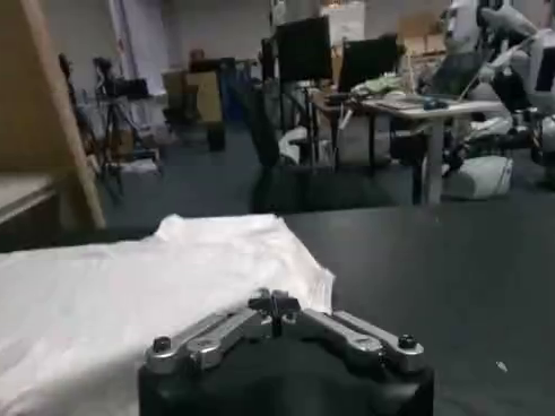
From the look of it, the point at x=132, y=217 is 3.17 m from the camera.
The point at x=477, y=381 lies at a distance from the point at x=162, y=171 of about 4.67 m.
The distance between the lens and the point at x=548, y=76 is 1.66 m.
From where the picture was taken, the point at x=457, y=357 is about 0.30 m away.
The range from the camera to the point at x=27, y=200 is 1.02 m.
From where the picture was taken, the point at x=477, y=381 is about 0.28 m away.
